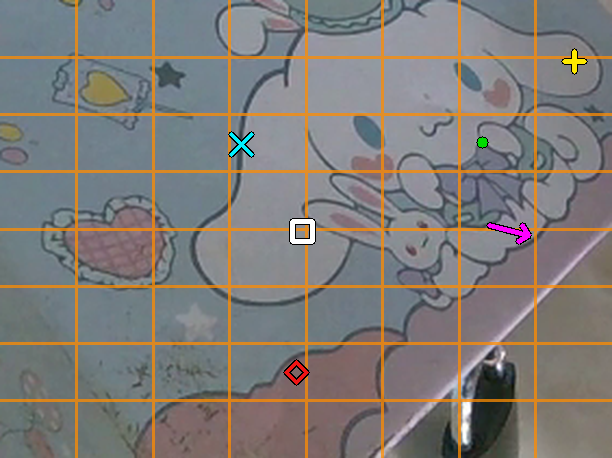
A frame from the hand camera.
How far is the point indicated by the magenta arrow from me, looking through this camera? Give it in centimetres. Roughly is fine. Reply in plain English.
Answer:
I'd estimate 17 centimeters.
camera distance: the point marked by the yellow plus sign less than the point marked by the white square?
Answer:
no
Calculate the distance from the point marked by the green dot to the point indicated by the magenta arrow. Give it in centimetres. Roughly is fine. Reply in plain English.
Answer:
About 2 centimeters.
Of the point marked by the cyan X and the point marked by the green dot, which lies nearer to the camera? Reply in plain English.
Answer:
It looks like the point marked by the cyan X is nearer.
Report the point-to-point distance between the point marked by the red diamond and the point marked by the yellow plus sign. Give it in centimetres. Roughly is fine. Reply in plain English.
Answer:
About 12 centimeters.
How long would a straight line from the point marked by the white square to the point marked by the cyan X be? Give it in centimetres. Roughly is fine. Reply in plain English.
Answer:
About 2 centimeters.
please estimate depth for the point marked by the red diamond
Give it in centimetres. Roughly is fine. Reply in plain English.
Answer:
Maybe 14 centimeters.
